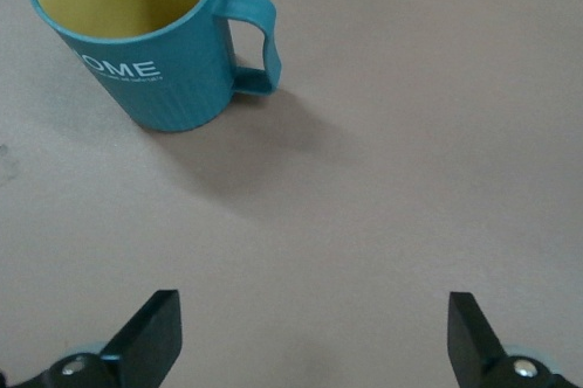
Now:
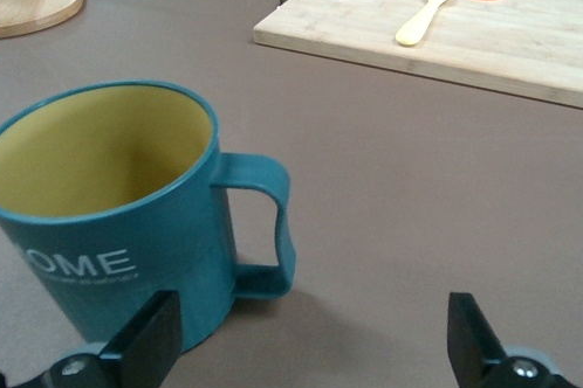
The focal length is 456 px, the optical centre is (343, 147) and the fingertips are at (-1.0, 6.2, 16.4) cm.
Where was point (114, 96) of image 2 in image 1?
out of view
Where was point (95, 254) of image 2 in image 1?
[131, 63]
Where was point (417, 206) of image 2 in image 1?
[392, 28]
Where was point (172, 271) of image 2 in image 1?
[187, 75]
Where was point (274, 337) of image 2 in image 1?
[263, 122]
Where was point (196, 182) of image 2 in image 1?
[201, 16]
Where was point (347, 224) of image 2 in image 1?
[328, 38]
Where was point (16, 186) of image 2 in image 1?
out of view
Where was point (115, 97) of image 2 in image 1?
out of view
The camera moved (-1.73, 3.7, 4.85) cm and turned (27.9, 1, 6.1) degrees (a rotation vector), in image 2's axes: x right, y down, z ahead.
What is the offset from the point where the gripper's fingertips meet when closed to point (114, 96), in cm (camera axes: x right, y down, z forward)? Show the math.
Match in image 1: out of view, so can't triangulate
Estimated depth ≈ 19.6 cm
Right of the camera = (x - centre x) * depth / focal length = (114 - 343) * 19.6 / 456 = -9.8 cm
Down from the camera = (y - centre y) * depth / focal length = (96 - 147) * 19.6 / 456 = -2.2 cm
Offset = (right, down, depth) - fingertips = (-9.8, -2.2, 19.6) - (-1.0, 6.2, 16.4) = (-8.8, -8.4, 3.2) cm
Would closing now pinch that exact spot? no
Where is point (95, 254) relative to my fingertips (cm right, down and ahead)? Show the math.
Match in image 1: (131, 63)
Lens distortion: small
With the camera's turn undone = (131, 63) rotated by (-27.9, -1, -6.1) degrees = (116, 316)
Shift in y = 316 - 254 = 62 px
Pixels from centre = 316 - 147 = 169 px
Depth = (focal length * move down - pixels from centre * move ahead) / shift = (456 * 3.7 - 169 * 4.85) / 62 = (1687.2 - 819.65) / 62 = 867.55 / 62 = 14.0 cm
Right of the camera = (x - centre x) * depth / focal length = (95 - 343) * 14.0 / 456 = -7.6 cm
Down from the camera = (y - centre y) * depth / focal length = (254 - 147) * 14.0 / 456 = 3.3 cm
Offset = (right, down, depth) - fingertips = (-7.6, 3.3, 14.0) - (-1.0, 6.2, 16.4) = (-6.6, -2.9, -2.4) cm
Would closing now pinch that exact spot? no
